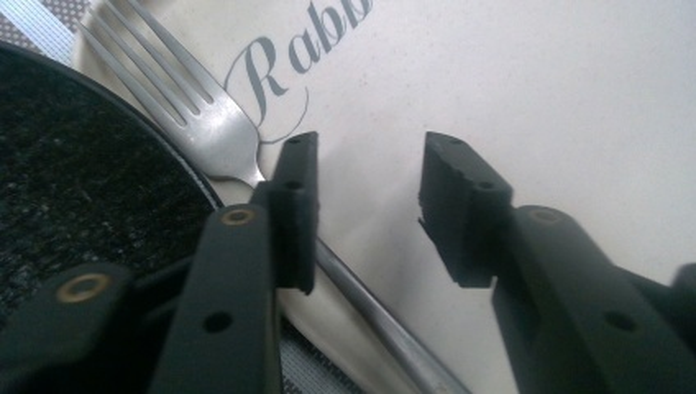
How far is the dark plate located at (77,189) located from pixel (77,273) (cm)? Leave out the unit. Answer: 5.1
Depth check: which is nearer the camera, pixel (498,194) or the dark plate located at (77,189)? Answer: pixel (498,194)
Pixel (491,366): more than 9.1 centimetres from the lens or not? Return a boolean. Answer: true
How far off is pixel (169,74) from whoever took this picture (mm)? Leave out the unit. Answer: 119
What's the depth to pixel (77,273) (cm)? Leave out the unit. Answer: 6.3
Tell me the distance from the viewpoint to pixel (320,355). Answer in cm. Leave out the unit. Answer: 12.0
